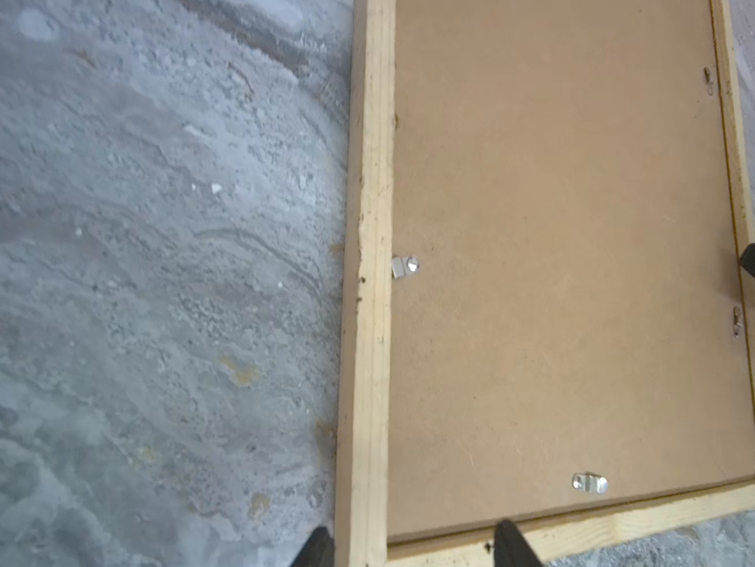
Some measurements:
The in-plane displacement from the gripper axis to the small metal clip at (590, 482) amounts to 9.8 centimetres right and 7.6 centimetres down.
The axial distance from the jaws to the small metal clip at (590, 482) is 8.8 centimetres.
